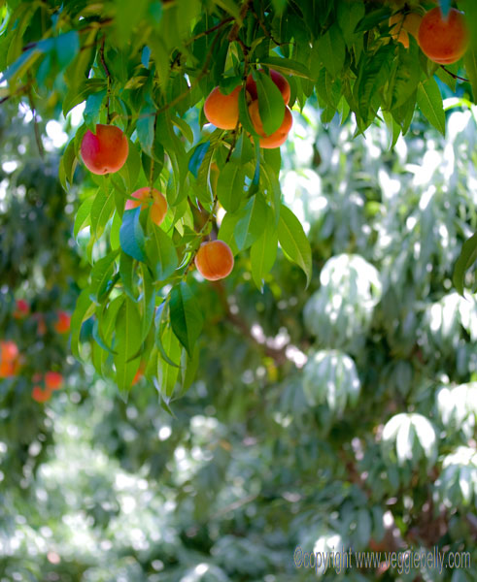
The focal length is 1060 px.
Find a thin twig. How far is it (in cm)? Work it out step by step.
Pixel: (107, 77)
Edges: (103, 35), (110, 121)
Apparent span = sqrt((110 - 103)^2 + (121 - 35)^2) = 86 px
True span ≈ 11.5 cm
Distance from the camera = focal length * true span / apparent span = 1060 * 11.5 / 86 = 141.7 cm
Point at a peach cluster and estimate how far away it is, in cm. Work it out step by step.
Pixel: (230, 110)
Edges: (204, 104), (290, 115)
Apparent span = sqrt((290 - 204)^2 + (115 - 104)^2) = 87 px
True span ≈ 11.6 cm
Distance from the camera = focal length * true span / apparent span = 1060 * 11.6 / 87 = 141.3 cm
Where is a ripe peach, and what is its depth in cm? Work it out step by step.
Pixel: (443, 36)
Edges: (437, 6), (447, 64)
Apparent span = sqrt((447 - 437)^2 + (64 - 6)^2) = 59 px
True span ≈ 7.5 cm
Distance from the camera = focal length * true span / apparent span = 1060 * 7.5 / 59 = 134.7 cm
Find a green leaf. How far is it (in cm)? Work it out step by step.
Pixel: (126, 343)
Edges: (123, 391), (129, 298)
Apparent span = sqrt((129 - 123)^2 + (391 - 298)^2) = 93 px
True span ≈ 12.4 cm
Distance from the camera = focal length * true span / apparent span = 1060 * 12.4 / 93 = 141.3 cm
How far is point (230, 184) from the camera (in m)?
1.42
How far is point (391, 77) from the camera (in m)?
1.45
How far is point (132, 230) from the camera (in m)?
1.28
